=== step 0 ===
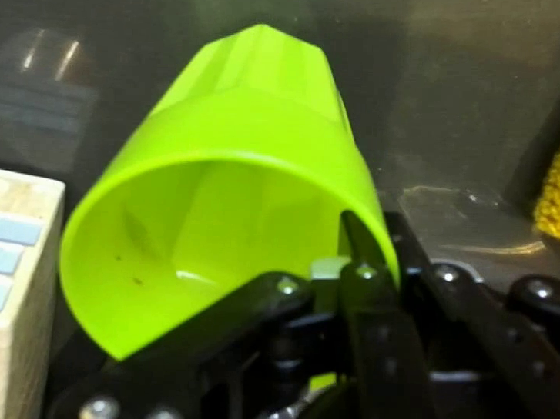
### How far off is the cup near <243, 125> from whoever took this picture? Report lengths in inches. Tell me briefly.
5.2 inches from the camera.

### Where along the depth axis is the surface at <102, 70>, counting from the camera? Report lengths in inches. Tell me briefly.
Somewhere near 9.0 inches.

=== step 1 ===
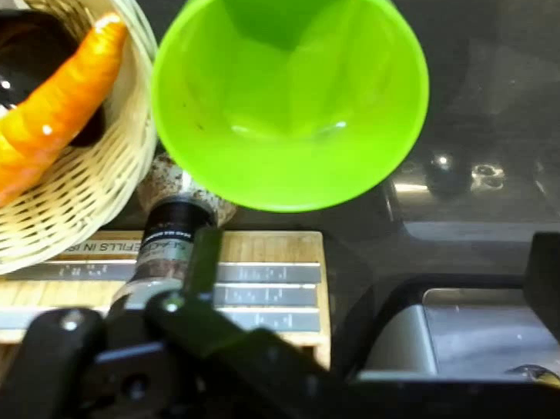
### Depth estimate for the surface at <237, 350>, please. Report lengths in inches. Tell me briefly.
3.8 inches.

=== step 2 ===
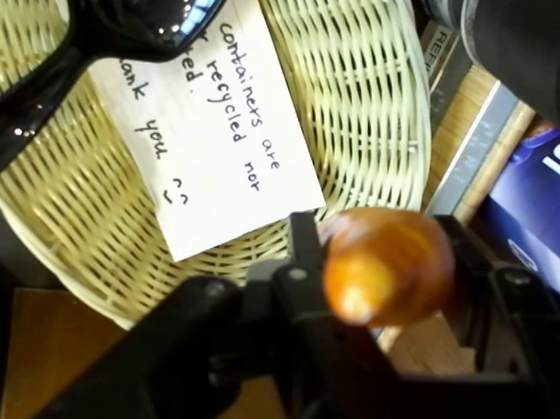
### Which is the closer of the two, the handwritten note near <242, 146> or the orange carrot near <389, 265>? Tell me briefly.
Should be the orange carrot.

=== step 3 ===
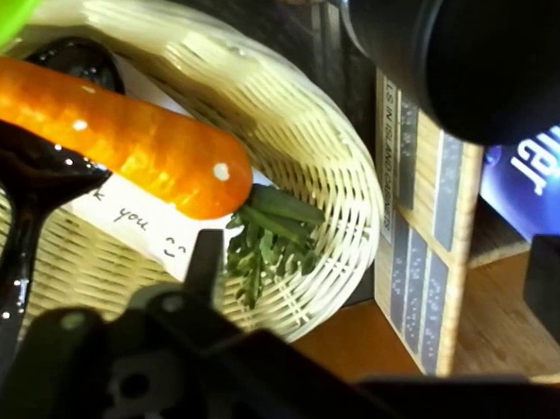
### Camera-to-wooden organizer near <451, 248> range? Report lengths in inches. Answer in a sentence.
It's 10.5 inches away.

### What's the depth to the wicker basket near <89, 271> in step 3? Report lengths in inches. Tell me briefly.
About 11.2 inches from the camera.

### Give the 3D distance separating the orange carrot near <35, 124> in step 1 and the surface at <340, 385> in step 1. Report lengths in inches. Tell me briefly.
8.0 inches or so.

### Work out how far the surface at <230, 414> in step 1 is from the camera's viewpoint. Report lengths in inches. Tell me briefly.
About 3.8 inches.

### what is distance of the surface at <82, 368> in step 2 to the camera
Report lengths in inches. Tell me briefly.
Approximately 10.6 inches.

